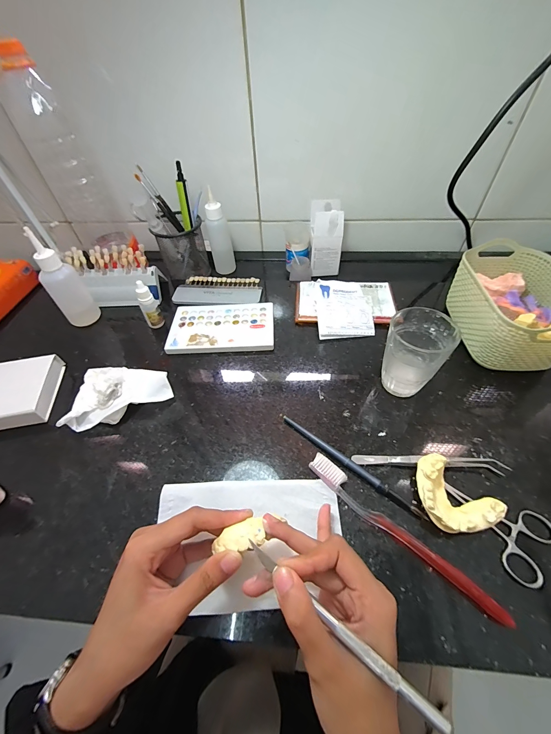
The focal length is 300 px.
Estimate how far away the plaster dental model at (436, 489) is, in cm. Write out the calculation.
Opposite edges: (418, 461), (498, 523)
Real size across the line of sight ~ 9.3 cm
Apparent size = sqrt((498 - 418)**2 + (523 - 461)**2) = 101 px
Depth = focal length * real size / apparent size = 300 * 9.3 / 101 = 27.6 cm
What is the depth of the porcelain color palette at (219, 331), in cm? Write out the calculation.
Opposite edges: (168, 331), (273, 327)
Real size across the line of sight ~ 16.0 cm
Apparent size = sqrt((273 - 168)**2 + (331 - 327)**2) = 105 px
Depth = focal length * real size / apparent size = 300 * 16.0 / 105 = 45.7 cm
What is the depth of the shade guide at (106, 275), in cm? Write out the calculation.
Opposite edges: (63, 254), (160, 302)
Real size across the line of sight ~ 17.8 cm
Apparent size = sqrt((160 - 63)**2 + (302 - 254)**2) = 108 px
Depth = focal length * real size / apparent size = 300 * 17.8 / 108 = 49.4 cm
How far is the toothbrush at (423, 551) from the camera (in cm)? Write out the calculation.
Opposite edges: (313, 462), (509, 627)
Real size across the line of sight ~ 23.2 cm
Apparent size = sqrt((509 - 313)**2 + (627 - 462)**2) = 256 px
Depth = focal length * real size / apparent size = 300 * 23.2 / 256 = 27.2 cm
